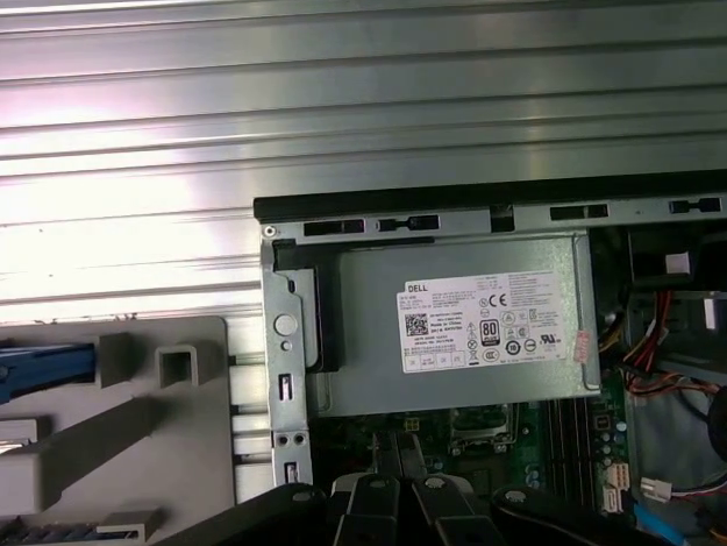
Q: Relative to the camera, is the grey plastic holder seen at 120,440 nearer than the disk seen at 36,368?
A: no
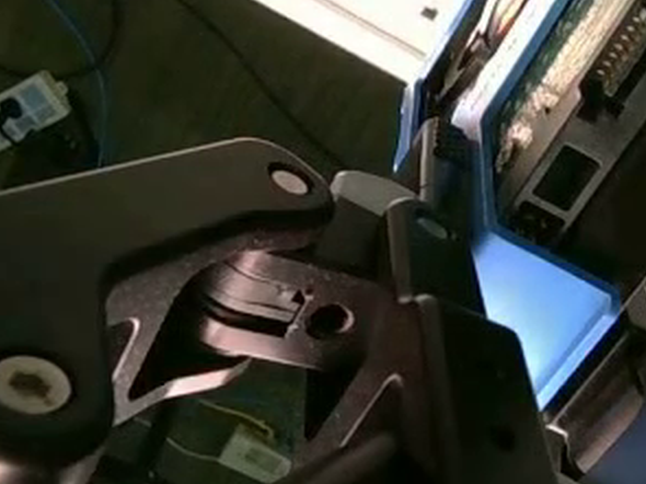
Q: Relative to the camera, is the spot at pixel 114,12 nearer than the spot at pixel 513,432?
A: no
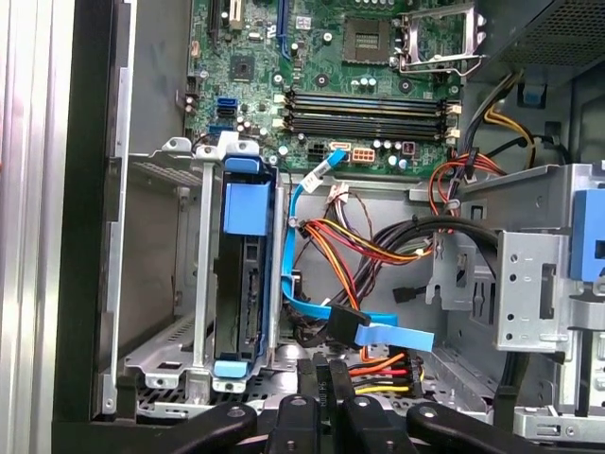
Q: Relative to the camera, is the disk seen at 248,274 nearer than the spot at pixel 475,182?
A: yes
